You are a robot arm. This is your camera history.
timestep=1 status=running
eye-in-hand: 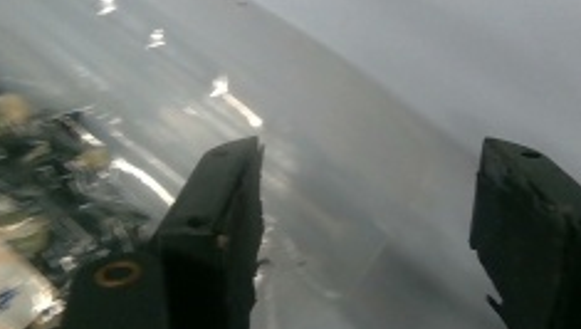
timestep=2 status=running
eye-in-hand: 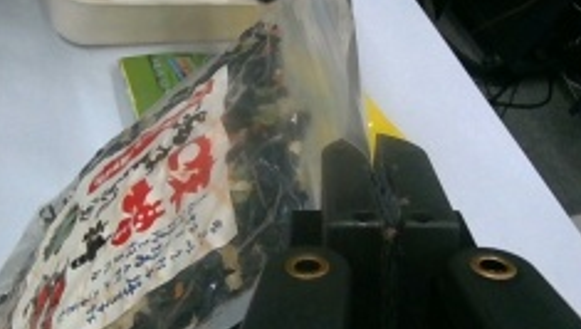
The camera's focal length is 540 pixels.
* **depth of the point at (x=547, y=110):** 1824 mm.
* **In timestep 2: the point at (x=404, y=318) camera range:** 83 mm.
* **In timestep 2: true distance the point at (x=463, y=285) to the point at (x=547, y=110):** 1969 mm.
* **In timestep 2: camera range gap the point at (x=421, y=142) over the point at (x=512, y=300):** 411 mm.
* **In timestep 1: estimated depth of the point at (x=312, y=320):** 120 mm.
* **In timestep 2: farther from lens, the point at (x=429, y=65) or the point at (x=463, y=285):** The point at (x=429, y=65).
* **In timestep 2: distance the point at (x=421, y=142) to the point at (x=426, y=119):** 33 mm.
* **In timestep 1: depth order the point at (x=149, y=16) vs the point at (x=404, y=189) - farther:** The point at (x=149, y=16).
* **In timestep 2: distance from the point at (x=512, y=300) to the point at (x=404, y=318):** 20 mm.
